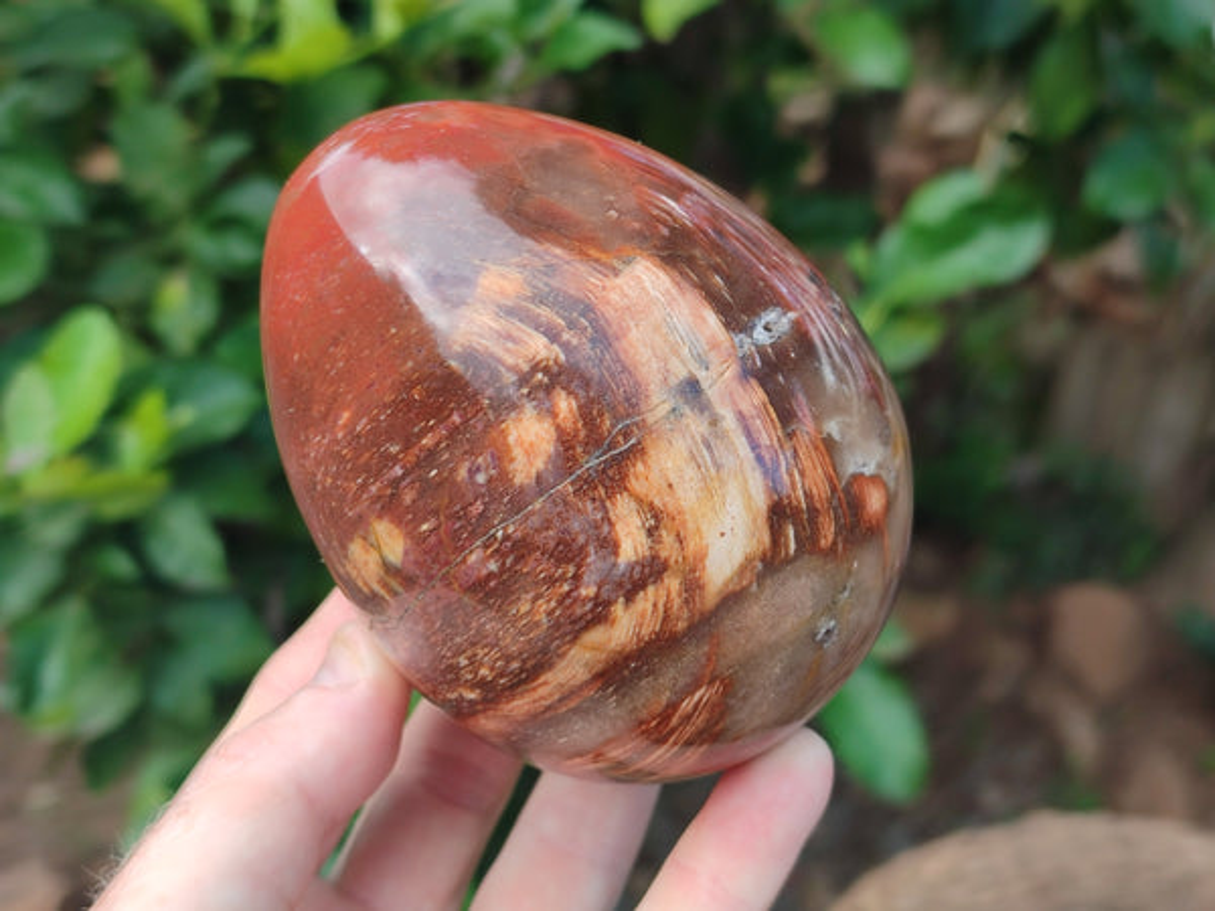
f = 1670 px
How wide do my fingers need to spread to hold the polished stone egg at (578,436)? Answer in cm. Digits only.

7.6

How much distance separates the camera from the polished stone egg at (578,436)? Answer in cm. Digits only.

22.5

